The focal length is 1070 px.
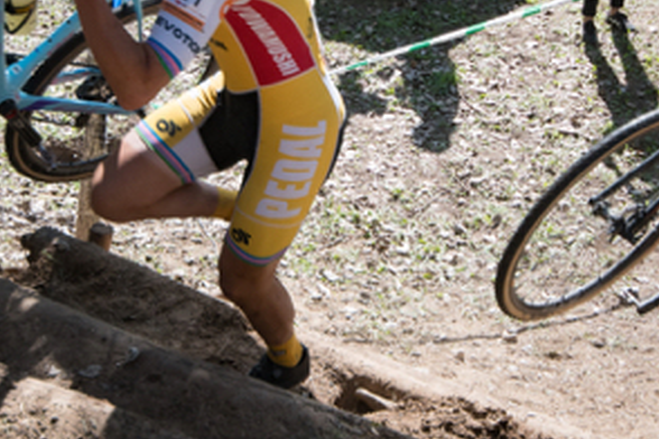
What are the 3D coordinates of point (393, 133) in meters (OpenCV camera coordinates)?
(0.47, -0.64, 7.88)

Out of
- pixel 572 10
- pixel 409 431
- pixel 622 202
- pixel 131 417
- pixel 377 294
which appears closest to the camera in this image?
pixel 131 417

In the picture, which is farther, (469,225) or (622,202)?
(469,225)

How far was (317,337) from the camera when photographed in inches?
213

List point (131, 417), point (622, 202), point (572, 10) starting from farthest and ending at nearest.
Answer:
point (572, 10), point (622, 202), point (131, 417)

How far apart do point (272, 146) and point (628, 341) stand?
3.07 metres

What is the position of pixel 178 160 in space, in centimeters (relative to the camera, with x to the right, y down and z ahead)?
(-59, -23, 418)

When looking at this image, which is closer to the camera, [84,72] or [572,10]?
[84,72]

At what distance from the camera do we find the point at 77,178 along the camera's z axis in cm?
503

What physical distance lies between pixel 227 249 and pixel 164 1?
3.73 ft

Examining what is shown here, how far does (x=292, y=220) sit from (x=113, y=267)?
153 centimetres

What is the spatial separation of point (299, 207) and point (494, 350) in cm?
238

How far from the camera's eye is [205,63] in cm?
872

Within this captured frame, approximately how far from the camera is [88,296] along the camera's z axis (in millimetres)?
5232

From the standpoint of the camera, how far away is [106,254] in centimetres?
537

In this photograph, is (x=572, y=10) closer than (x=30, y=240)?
No

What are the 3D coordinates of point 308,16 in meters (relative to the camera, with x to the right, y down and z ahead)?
(-0.08, -0.74, 3.86)

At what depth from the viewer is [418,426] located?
181 inches

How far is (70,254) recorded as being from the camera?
536 centimetres

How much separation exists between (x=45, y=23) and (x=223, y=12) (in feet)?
18.9

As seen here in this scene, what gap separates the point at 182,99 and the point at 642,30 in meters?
5.91

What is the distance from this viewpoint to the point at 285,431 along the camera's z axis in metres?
4.04

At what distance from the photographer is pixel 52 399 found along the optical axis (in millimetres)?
3726
